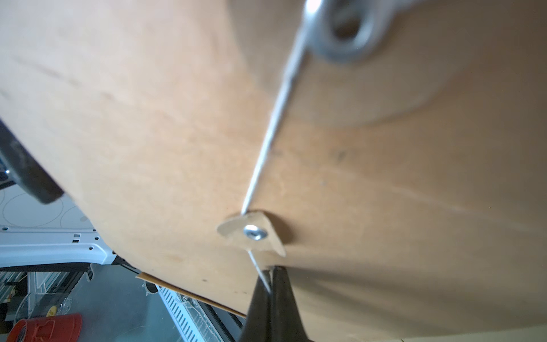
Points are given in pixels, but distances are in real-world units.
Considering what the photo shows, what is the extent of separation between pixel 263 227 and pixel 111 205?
75mm

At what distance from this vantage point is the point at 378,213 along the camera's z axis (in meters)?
0.05

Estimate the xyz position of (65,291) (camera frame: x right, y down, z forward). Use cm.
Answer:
(-71.5, 38.9, 65.6)

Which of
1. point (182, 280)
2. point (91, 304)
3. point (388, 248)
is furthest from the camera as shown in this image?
point (91, 304)

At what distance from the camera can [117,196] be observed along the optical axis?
8.0 cm

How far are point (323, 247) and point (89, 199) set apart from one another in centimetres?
10.4

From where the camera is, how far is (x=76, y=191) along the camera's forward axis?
0.08 m

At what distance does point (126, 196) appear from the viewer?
0.08 m

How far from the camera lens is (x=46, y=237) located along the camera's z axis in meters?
0.33

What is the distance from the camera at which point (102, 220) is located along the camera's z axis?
0.10 meters

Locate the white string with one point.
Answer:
(267,142)

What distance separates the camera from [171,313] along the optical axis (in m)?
0.46

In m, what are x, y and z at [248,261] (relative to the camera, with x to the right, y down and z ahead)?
(-0.012, 0.041, 0.093)

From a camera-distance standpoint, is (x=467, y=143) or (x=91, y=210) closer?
(x=467, y=143)

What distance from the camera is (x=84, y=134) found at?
56mm

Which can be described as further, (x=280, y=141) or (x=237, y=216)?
(x=237, y=216)

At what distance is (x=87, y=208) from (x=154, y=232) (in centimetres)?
3.4
